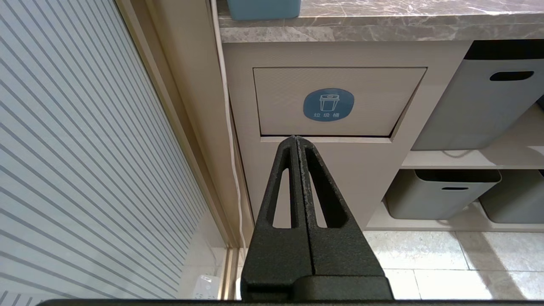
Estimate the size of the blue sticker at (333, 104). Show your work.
True size ≈ 10.1 cm
Edge pixels: (303, 104), (353, 104)
Size in pixels = 353 - 303 = 50 px
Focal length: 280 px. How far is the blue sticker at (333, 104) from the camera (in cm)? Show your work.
Depth = focal length · true size / size in pixels = 280 · 10.1 / 50 = 56.6 cm
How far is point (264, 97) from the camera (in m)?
0.55
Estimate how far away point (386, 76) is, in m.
0.50
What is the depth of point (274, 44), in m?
0.44
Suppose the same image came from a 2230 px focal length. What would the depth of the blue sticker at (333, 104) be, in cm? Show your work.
Depth = focal length · true size / size in pixels = 2230 · 10.1 / 50 = 450.5 cm
